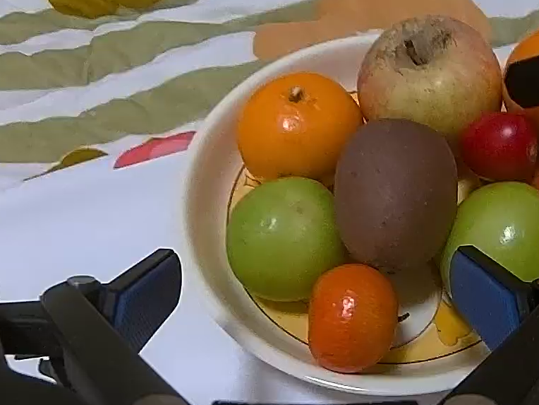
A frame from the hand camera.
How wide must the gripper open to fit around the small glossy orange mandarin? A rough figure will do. about 32 mm
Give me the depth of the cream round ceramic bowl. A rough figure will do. about 245 mm
